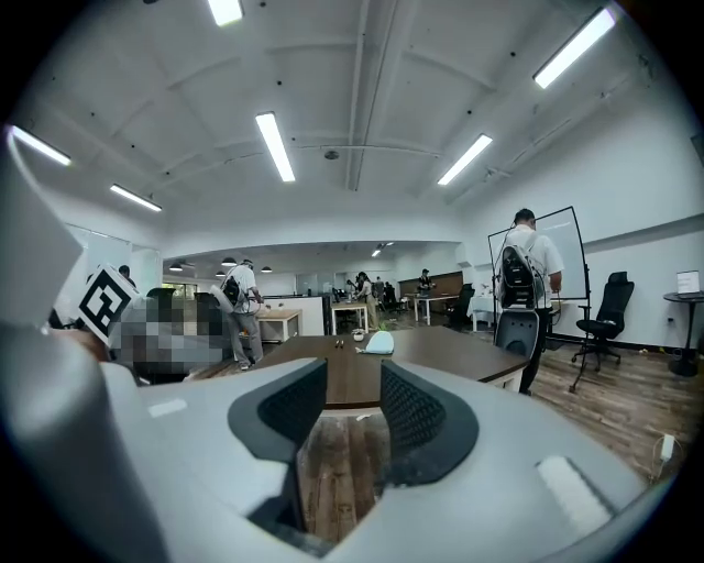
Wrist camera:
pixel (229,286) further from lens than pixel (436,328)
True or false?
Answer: true
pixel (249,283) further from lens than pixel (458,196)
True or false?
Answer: false
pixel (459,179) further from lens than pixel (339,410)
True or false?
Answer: true
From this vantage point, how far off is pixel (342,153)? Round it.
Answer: 8 ft
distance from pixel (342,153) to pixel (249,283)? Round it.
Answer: 9 ft
